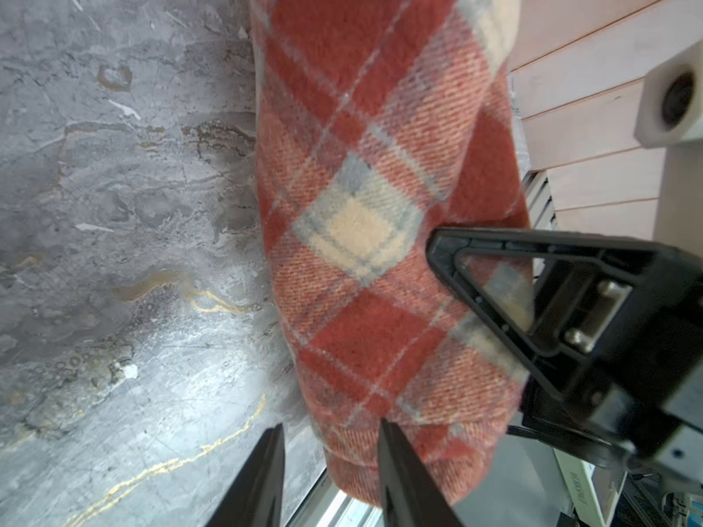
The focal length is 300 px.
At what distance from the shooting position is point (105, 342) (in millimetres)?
128

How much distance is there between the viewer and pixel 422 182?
0.117 meters

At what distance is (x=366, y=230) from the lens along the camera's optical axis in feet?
0.400

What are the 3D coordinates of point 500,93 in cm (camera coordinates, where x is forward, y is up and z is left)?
(11.8, 6.1, -5.7)

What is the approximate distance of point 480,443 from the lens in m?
0.139

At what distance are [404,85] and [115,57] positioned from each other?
0.132 meters

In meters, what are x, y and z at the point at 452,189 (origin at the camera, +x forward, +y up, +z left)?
(0.124, 0.028, -0.041)

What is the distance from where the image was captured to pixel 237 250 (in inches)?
6.54

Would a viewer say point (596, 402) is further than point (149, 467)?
No

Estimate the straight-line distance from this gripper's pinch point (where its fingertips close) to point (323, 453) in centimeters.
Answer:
13.7

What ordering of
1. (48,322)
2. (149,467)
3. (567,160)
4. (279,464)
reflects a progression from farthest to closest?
(567,160) → (149,467) → (48,322) → (279,464)

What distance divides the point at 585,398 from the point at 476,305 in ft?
0.171

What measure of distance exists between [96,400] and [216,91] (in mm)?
156

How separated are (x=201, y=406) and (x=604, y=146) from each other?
1.725 ft

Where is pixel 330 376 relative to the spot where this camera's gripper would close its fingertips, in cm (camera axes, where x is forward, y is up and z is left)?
(4.7, 0.1, 0.4)

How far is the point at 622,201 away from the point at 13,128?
23.88 inches

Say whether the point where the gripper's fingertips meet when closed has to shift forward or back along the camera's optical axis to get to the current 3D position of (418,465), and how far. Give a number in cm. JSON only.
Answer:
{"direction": "back", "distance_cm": 2.1}

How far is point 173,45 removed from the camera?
14.3 centimetres

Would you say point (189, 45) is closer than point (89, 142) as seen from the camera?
No

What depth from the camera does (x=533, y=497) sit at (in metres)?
0.453

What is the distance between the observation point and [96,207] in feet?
0.410

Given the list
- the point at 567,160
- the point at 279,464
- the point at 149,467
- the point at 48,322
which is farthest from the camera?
the point at 567,160

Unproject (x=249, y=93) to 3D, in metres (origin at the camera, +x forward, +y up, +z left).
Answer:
(0.169, 0.093, 0.060)

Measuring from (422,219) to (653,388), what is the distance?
10.1cm

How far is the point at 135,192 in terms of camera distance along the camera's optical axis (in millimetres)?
134

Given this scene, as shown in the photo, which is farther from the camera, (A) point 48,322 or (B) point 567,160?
(B) point 567,160

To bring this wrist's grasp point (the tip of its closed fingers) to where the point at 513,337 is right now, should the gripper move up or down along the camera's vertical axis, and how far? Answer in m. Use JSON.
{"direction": "up", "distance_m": 0.021}
